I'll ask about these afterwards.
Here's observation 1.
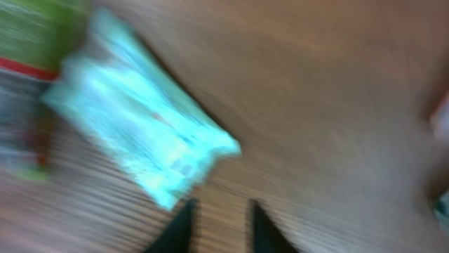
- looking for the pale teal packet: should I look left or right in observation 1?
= left
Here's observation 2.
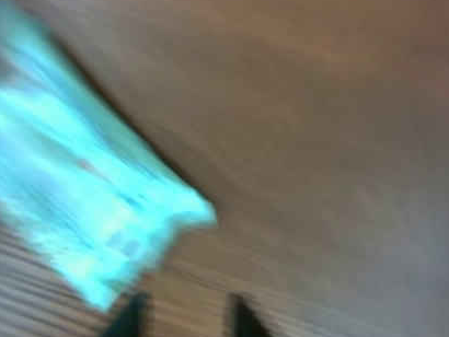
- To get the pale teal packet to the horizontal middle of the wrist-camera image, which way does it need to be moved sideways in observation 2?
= right
